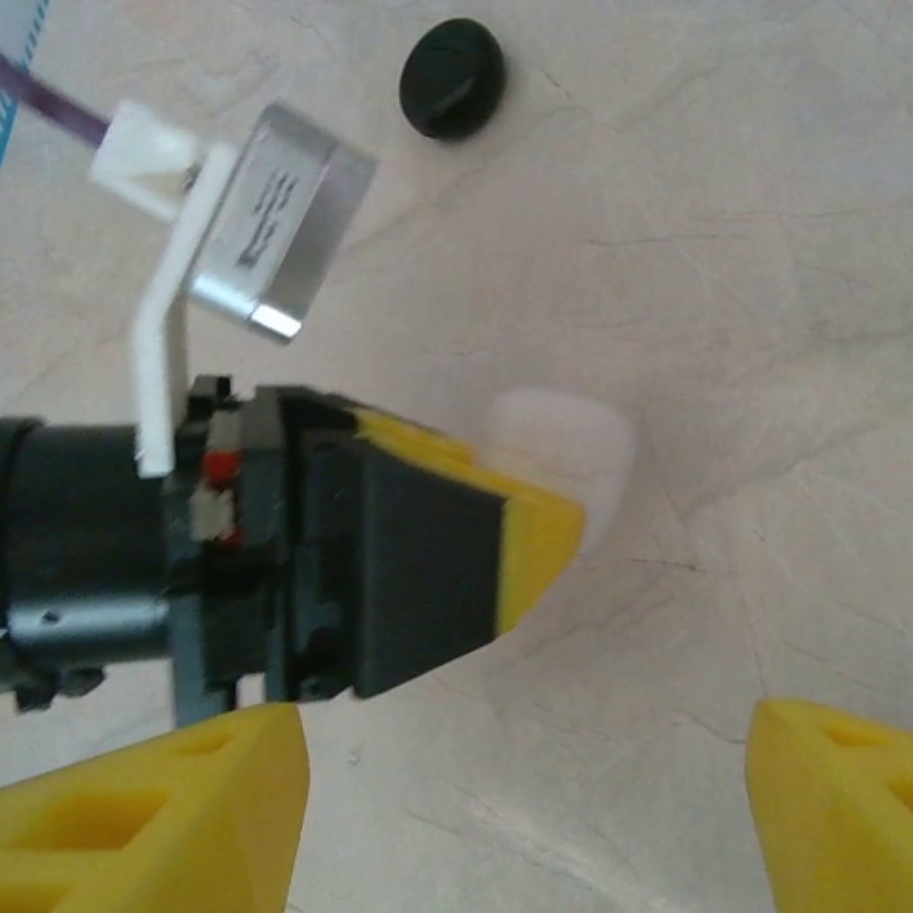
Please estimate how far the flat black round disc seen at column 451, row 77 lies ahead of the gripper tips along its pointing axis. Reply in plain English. Only counting the approach direction, the flat black round disc seen at column 451, row 77 is forward of the fingertip plane by 27.5 cm.
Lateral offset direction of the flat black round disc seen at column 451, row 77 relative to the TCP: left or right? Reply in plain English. The flat black round disc seen at column 451, row 77 is positioned to the gripper's left.
